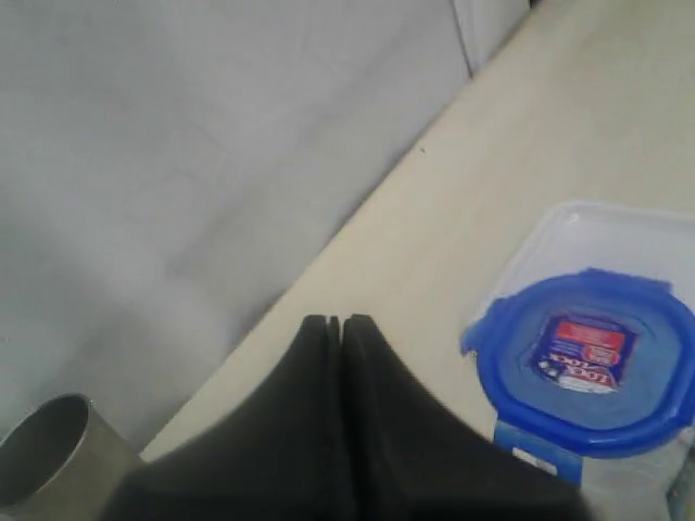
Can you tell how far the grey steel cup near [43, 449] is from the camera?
About 42.6 centimetres
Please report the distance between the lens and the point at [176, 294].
About 55.1 centimetres
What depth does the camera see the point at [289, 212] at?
About 63.2 centimetres
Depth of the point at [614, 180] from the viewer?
About 53.4 centimetres
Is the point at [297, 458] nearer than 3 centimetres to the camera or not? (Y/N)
N
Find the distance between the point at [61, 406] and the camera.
About 42.5 centimetres
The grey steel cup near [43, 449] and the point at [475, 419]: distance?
About 33.9 centimetres
